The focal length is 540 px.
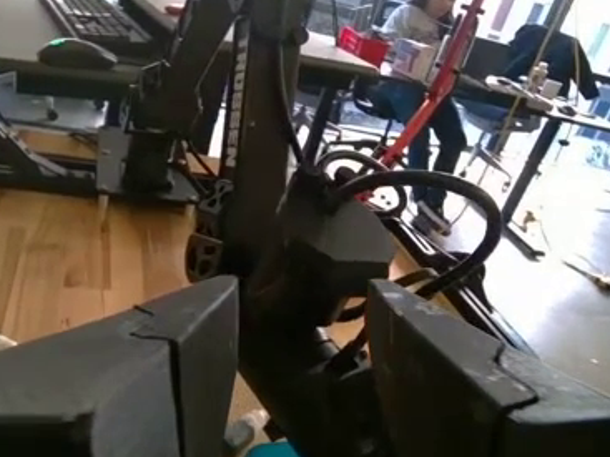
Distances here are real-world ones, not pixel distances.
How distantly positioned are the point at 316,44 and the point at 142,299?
3.114ft

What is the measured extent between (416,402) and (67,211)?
599 millimetres

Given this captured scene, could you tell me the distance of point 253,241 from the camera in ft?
1.13

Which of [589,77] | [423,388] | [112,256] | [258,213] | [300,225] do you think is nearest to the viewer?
[423,388]

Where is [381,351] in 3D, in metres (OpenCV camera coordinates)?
(0.013, 0.021, 0.096)

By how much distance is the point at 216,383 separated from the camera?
0.08m

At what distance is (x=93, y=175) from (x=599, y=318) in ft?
9.07

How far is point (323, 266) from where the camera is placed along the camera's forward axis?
0.868 ft

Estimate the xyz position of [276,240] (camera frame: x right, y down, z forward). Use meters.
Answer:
(-0.015, 0.006, 0.273)

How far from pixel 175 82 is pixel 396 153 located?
30.0 centimetres

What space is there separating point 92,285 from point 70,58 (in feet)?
1.68

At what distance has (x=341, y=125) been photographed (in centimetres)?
358.0

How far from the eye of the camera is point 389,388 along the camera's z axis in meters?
0.09

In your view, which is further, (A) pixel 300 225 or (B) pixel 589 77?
(B) pixel 589 77

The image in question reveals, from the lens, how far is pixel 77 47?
855 millimetres

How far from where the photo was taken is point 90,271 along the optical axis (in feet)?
1.72

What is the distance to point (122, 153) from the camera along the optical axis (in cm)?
69.4

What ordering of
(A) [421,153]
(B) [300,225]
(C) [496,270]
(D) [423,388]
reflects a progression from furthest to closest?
(A) [421,153] > (C) [496,270] > (B) [300,225] > (D) [423,388]

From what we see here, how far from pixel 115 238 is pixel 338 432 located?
1.300 ft

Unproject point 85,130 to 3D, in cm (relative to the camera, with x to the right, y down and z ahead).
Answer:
(-33.1, -14.8, 77.8)

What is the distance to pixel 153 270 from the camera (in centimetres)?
55.9

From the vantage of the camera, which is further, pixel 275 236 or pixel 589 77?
pixel 589 77

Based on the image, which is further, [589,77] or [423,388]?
[589,77]
